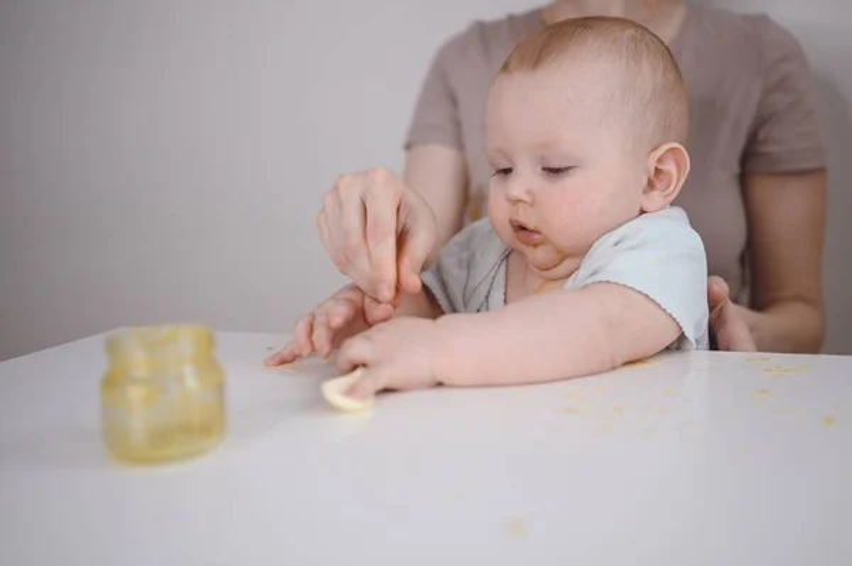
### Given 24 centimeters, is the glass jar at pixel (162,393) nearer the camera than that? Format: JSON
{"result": false}

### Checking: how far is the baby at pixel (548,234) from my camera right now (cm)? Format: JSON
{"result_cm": 84.4}

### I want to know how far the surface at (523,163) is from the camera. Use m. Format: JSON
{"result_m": 0.842}

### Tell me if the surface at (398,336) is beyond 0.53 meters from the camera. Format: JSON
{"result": true}

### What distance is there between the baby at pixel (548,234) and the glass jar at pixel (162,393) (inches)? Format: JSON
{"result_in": 14.3}

